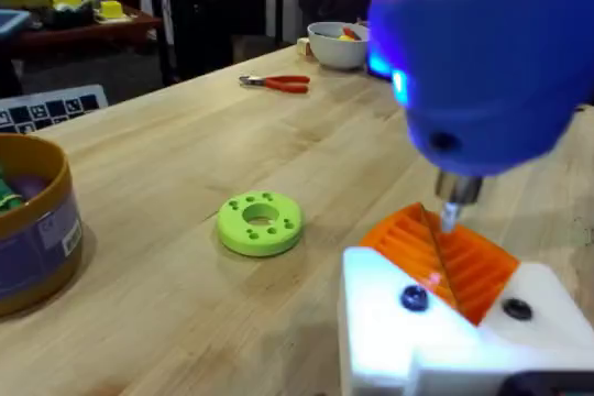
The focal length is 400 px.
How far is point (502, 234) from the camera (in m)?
0.457
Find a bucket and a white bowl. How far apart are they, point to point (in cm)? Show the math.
Bucket: pixel (25, 235), depth ≈ 29.0 cm
White bowl: pixel (339, 43), depth ≈ 81.6 cm
Difference in the image plane ≈ 42.6 cm
Depth difference = 81.6 - 29.0 = 52.6 cm
Total distance = √(difference in the image plane² + depth difference²) = √(42.6² + 52.6²) = 67.7 cm
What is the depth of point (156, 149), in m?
0.545
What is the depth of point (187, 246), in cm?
40.0
